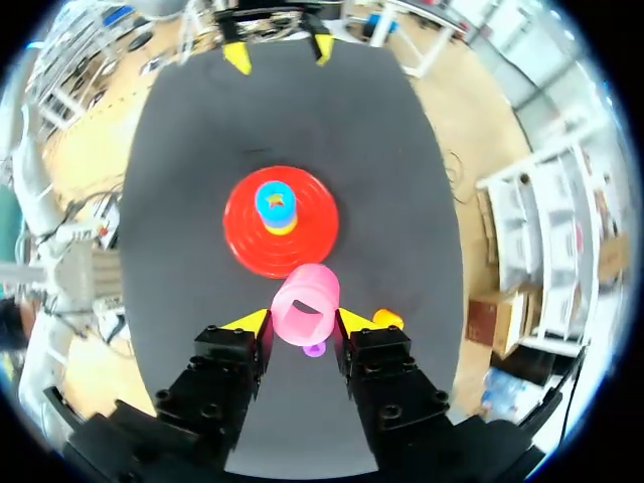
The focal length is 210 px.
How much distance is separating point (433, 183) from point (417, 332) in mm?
283

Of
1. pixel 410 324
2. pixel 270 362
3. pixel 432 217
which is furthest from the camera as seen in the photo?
pixel 432 217

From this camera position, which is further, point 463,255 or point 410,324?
point 463,255

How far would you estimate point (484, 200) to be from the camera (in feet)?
3.999

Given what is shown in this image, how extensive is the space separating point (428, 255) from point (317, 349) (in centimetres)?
24.8

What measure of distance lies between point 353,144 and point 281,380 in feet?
1.418

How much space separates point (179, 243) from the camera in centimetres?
30.6

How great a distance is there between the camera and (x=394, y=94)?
0.376m

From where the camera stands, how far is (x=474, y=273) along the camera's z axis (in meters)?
1.156

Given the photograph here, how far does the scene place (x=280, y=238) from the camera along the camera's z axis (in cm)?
29.9

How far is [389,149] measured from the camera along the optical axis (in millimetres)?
356

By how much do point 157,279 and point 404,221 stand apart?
0.441 meters

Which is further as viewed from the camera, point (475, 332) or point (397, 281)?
point (475, 332)

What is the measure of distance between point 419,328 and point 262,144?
0.431 m

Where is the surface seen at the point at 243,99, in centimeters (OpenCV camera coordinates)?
(-13.3, -26.9, 34.3)

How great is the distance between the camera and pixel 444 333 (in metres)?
0.326

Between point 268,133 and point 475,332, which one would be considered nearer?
point 268,133

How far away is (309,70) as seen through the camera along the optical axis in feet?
1.193

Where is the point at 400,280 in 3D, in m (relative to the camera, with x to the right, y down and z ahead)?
(0.153, 0.076, 0.332)

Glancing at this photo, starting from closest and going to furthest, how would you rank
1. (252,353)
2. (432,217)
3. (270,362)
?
(252,353)
(270,362)
(432,217)

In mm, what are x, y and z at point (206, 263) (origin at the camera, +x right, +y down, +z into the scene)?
(-164, 44, 307)

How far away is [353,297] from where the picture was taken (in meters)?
0.323

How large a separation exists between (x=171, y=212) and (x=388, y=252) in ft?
1.231
